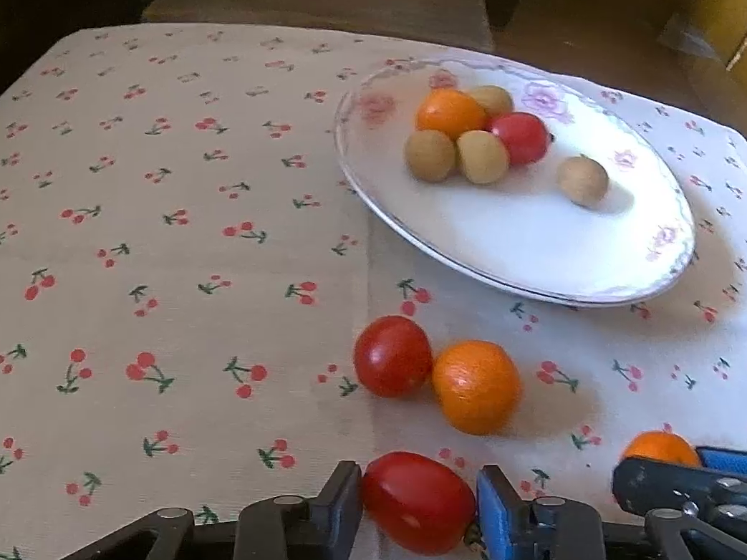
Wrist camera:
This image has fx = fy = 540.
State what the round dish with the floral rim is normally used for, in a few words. Holding or serving food.
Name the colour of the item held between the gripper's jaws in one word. Red
How wide does the red tomato at [418, 502] measure? Tell me briefly. It's about 0.03 metres across.
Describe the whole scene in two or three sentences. A robot gripper is at the bottom of the view, over a table covered with a pale cloth printed with small cherries. A red tomato sits between its jaws, with another tomato and small orange fruits lying on the cloth nearby. Further back, a flower-decorated dish holds several small round fruits in tan, orange and red.
